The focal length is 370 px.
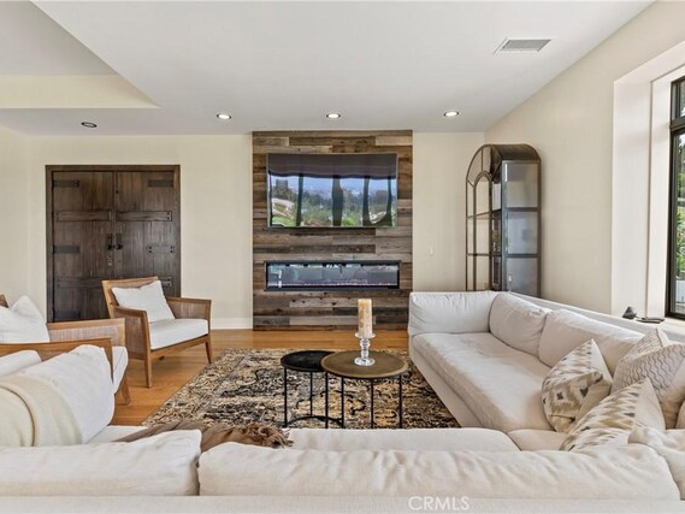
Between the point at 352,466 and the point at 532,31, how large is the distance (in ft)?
9.91

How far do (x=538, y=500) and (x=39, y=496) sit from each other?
0.92 m

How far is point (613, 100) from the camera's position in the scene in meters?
2.74

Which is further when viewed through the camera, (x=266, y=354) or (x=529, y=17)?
(x=266, y=354)

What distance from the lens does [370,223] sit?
489 cm

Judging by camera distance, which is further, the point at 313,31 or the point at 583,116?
the point at 583,116

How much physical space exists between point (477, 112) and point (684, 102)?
193cm

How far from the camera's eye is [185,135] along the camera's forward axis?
493 cm

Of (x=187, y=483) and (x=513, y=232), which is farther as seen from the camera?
(x=513, y=232)

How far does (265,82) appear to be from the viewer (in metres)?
3.32

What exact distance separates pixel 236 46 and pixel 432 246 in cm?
340

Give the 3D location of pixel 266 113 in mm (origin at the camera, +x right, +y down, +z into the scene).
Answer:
(-862, -1615, 4132)

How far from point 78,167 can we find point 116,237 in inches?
42.4

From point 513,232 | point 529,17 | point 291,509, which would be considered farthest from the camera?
point 513,232

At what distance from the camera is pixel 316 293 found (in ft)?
16.2

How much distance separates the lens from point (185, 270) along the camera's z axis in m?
4.99

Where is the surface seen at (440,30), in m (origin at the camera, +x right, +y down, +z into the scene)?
(0.66, -1.55, 2.55)

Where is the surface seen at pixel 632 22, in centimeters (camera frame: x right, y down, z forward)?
(194, -157, 254)

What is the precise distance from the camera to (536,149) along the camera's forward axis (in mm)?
3735

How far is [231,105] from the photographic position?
3.86 m

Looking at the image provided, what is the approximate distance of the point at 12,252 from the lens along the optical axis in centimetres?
467

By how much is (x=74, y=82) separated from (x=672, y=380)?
5227mm

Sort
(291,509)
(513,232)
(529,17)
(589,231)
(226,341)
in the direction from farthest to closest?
1. (226,341)
2. (513,232)
3. (589,231)
4. (529,17)
5. (291,509)
